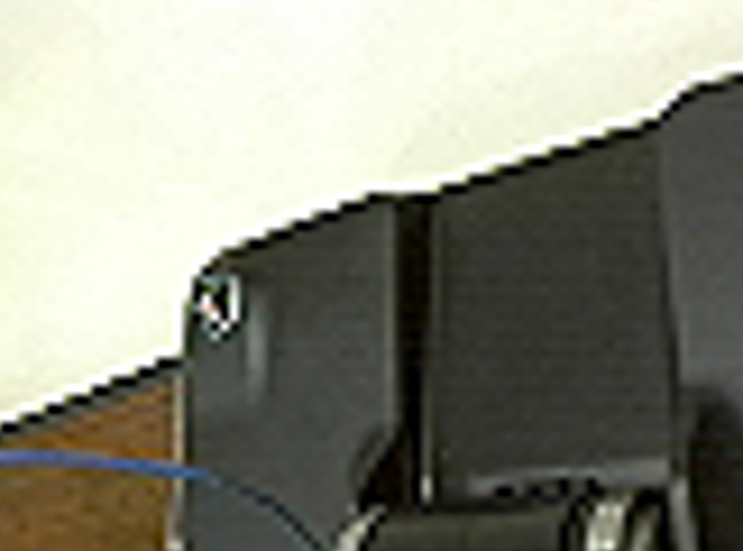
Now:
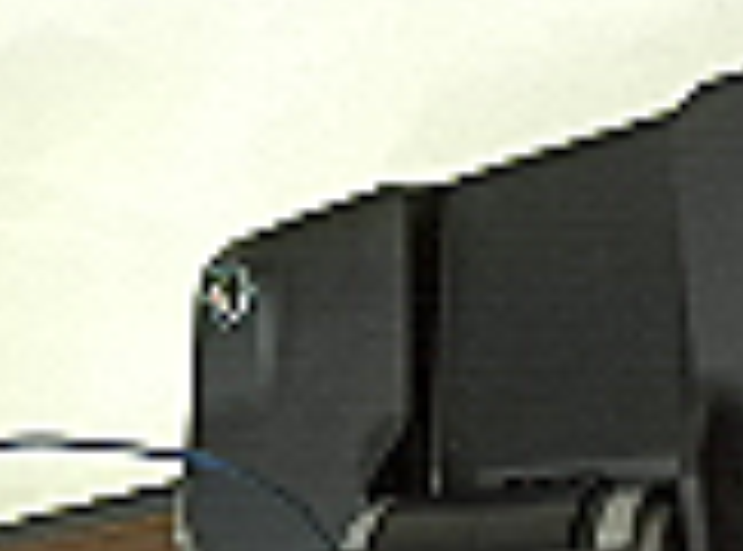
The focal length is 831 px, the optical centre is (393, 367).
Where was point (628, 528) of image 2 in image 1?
[618, 536]
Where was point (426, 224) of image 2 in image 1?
[417, 233]
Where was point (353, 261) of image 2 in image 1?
[343, 270]
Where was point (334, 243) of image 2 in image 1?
[325, 252]
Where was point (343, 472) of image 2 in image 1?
[334, 482]
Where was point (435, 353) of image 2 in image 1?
[425, 362]
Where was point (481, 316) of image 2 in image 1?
[471, 325]
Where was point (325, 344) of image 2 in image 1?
[315, 354]
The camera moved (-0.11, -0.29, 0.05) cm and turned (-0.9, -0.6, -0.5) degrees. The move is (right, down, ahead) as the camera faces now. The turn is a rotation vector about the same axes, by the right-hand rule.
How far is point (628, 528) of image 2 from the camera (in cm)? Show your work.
In image 1: (618, 536)
Lens distortion: small
With the camera's turn undone = (618, 536) rotated by (0.9, 0.6, 0.5) degrees = (625, 525)
Parallax in x = 625 − 628 = -3 px, too small to triangulate
Estimated depth ≈ 39.2 cm
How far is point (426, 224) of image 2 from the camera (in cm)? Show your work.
In image 1: (417, 233)
Lens distortion: small
With the camera's turn undone = (417, 233) rotated by (0.9, 0.6, 0.5) degrees = (427, 220)
Parallax in y = 220 − 224 = -4 px, too small to triangulate
Estimated depth ≈ 62.0 cm
